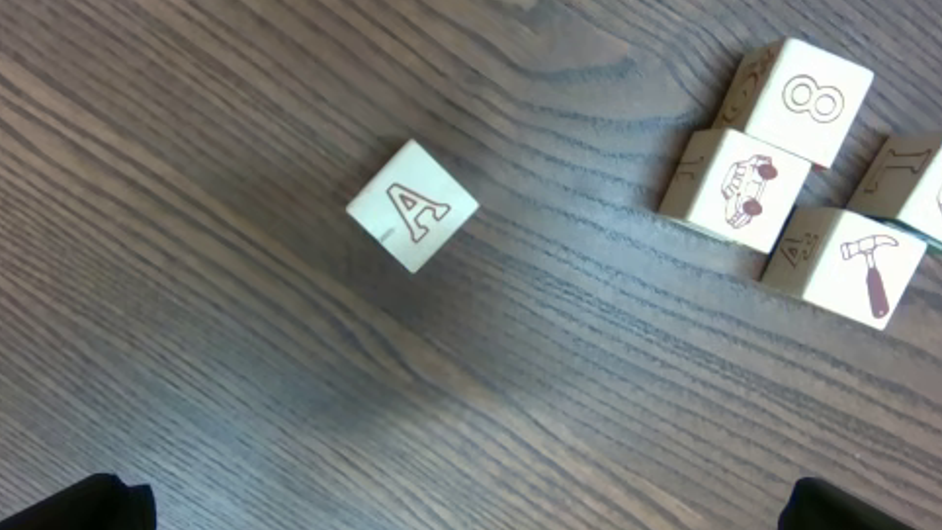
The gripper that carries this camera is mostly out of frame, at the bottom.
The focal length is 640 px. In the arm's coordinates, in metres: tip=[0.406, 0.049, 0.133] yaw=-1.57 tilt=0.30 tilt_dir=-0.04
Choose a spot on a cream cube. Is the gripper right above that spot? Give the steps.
Cream cube: pixel (941, 184)
Going straight down, the gripper lands at: (435, 325)
Offset right in the picture ≈ 0.155 m
Offset up in the picture ≈ 0.053 m
Picture right, in the arm's axes = (cos(yaw), sin(yaw)) = (cos(-1.57), sin(-1.57)) = (0.001, -1.000)
Picture up, in the arm's axes = (-sin(yaw), cos(yaw)) = (1.000, 0.001)
Move = offset right × picture right + offset up × picture up = 0.155 × (0.001, -1.000) + 0.053 × (1.000, 0.001) = (0.053, -0.155) m
New position = tip + move = (0.406, 0.049) + (0.053, -0.155) = (0.459, -0.106) m
Length of the move = √(0.053² + (-0.155)²) = 0.164 m
Lined up (within 0.02 m)? 0.164 ≥ 0.02, so no
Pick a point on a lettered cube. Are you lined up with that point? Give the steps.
Lettered cube: pixel (411, 208)
Going straight down, the gripper lands at: (435, 325)
Offset right in the picture ≈ -0.008 m
Offset up in the picture ≈ 0.043 m
Picture right, in the arm's axes = (cos(yaw), sin(yaw)) = (cos(-1.57), sin(-1.57)) = (0.001, -1.000)
Picture up, in the arm's axes = (-sin(yaw), cos(yaw)) = (1.000, 0.001)
Move = offset right × picture right + offset up × picture up = -0.008 × (0.001, -1.000) + 0.043 × (1.000, 0.001) = (0.043, 0.008) m
New position = tip + move = (0.406, 0.049) + (0.043, 0.008) = (0.449, 0.057) m
Length of the move = √(0.043² + 0.008²) = 0.044 m
Lined up (within 0.02 m)? 0.044 ≥ 0.02, so no
